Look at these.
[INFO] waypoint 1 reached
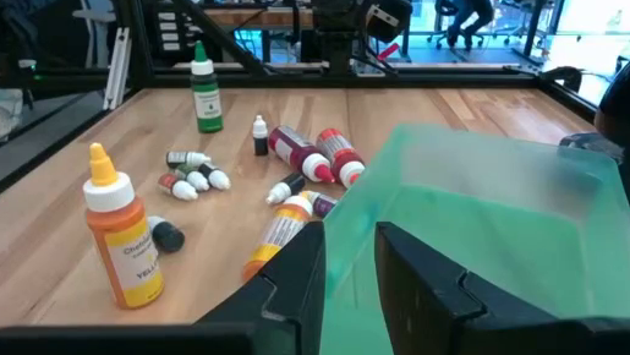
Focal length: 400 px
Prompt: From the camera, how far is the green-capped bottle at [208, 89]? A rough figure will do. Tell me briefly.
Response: Depth: 525 mm.

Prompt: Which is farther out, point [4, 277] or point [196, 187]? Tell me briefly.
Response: Point [196, 187] lies farther out.

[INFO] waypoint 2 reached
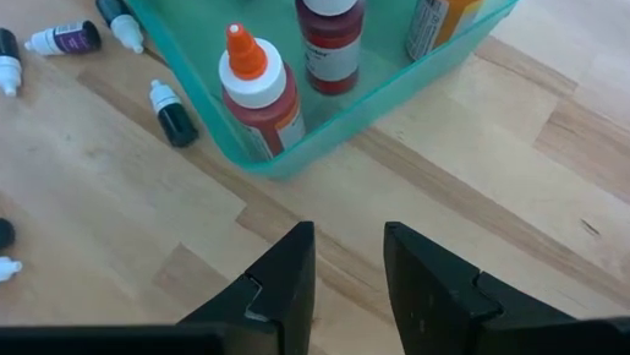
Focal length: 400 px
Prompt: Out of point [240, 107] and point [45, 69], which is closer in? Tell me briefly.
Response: Point [240, 107] is the nearer one.

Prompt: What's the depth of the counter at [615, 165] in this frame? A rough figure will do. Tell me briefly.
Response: I'd say 243 mm.

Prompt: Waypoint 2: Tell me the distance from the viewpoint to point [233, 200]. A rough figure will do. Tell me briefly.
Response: Looks like 253 mm.

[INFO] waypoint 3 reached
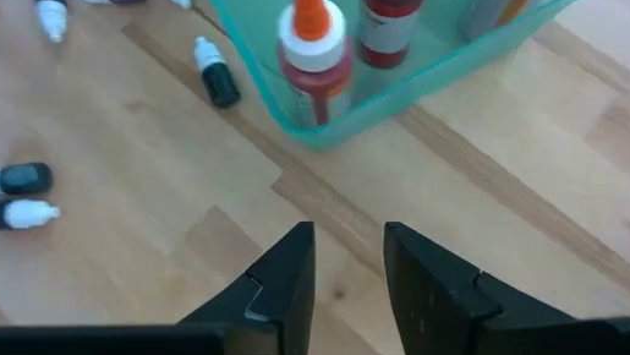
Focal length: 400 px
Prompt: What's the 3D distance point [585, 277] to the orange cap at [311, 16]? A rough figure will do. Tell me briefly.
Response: About 209 mm, straight-line.

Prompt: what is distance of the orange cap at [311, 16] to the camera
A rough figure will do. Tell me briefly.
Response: It's about 149 mm away.

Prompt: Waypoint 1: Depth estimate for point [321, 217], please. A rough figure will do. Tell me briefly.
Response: Around 373 mm.

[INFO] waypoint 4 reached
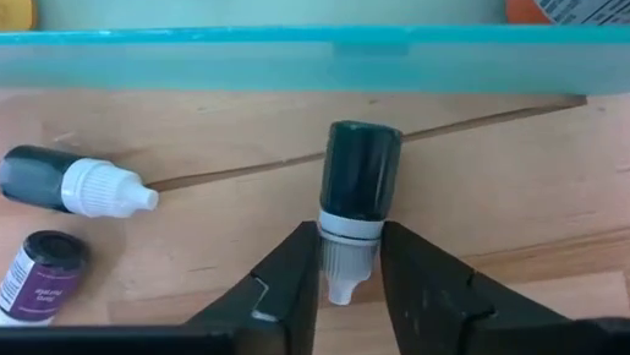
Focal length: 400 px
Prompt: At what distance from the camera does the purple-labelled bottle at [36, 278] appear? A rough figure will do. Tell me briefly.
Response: Maybe 119 mm.

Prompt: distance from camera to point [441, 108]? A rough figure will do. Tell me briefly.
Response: Point [441, 108] sits about 109 mm away.

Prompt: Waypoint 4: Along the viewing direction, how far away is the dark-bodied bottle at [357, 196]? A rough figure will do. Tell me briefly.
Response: The depth is 98 mm.

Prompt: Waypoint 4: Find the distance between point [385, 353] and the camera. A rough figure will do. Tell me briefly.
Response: It's roughly 114 mm from the lens.

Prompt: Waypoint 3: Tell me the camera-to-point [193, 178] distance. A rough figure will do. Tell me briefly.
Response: Somewhere near 252 mm.

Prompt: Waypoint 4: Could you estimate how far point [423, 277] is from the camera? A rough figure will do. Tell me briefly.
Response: Estimated at 79 mm.

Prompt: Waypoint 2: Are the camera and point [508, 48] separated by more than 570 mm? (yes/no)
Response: No.

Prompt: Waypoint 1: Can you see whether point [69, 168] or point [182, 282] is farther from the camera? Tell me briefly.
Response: Farther: point [69, 168]

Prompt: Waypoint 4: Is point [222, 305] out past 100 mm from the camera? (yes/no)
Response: No.

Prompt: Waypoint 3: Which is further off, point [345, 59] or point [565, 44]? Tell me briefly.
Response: Point [565, 44] is the farther one.

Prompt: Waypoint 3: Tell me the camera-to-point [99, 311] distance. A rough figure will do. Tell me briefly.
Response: About 240 mm from the camera.

